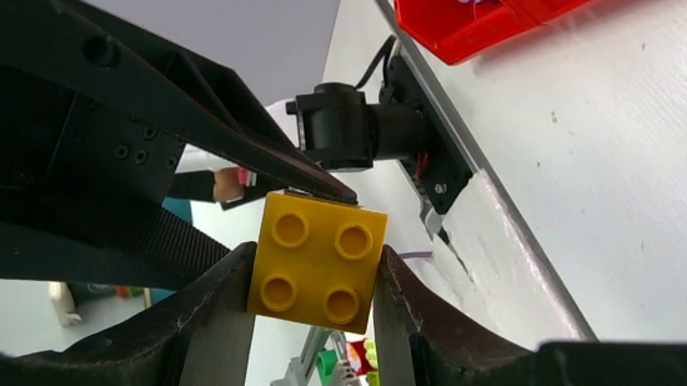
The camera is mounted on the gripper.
How far does the yellow studded plastic brick at pixel (x=320, y=255) sit to either side of the jaws?
0.2 cm to the right
